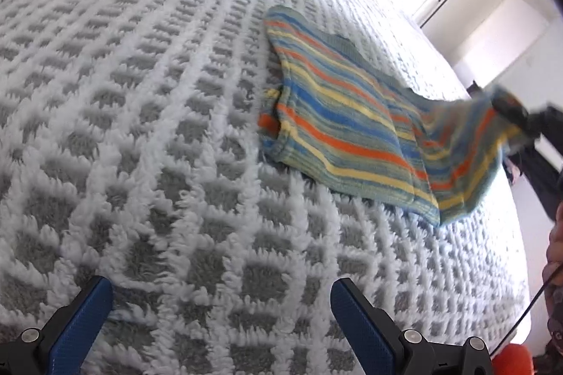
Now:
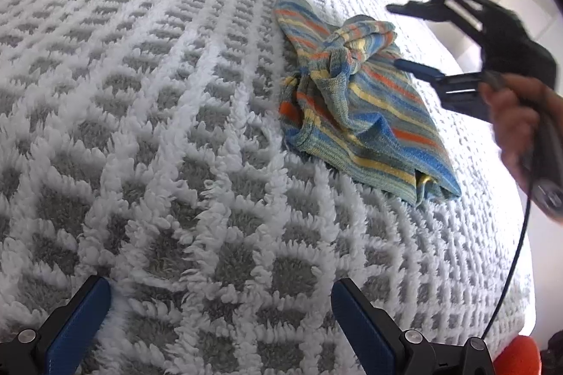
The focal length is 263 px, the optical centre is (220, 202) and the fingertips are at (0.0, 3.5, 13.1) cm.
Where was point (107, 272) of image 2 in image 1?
[91, 272]
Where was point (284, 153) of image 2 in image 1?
[260, 165]
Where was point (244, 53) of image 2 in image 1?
[228, 67]
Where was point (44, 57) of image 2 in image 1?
[37, 72]
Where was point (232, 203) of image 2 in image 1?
[204, 213]
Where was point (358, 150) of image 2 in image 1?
[335, 159]
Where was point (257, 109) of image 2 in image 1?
[236, 122]
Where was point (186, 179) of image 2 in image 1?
[164, 190]
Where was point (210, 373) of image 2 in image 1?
[185, 374]
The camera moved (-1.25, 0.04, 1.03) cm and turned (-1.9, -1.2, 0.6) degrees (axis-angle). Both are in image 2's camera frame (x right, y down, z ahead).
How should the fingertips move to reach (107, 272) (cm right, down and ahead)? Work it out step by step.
Match in image 1: (91, 272)
Lens distortion: too large to triangulate
Depth by eye: about 12.5 cm
Right of the camera: about -5.9 cm
Down from the camera: about 3.7 cm
From the fingertips = (right, down, depth) - fingertips = (-5.9, 3.7, 12.5) - (0.0, 3.5, 13.1) = (-5.9, 0.2, -0.6) cm
Between the fingers? no
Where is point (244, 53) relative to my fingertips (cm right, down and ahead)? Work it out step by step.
Match in image 1: (228, 67)
Lens distortion: too large to triangulate
Depth by eye: about 22.3 cm
Right of the camera: about 2.3 cm
Down from the camera: about -14.3 cm
From the fingertips = (right, down, depth) - fingertips = (2.3, -14.3, 22.3) - (0.0, 3.5, 13.1) = (2.3, -17.8, 9.2) cm
Between the fingers? no
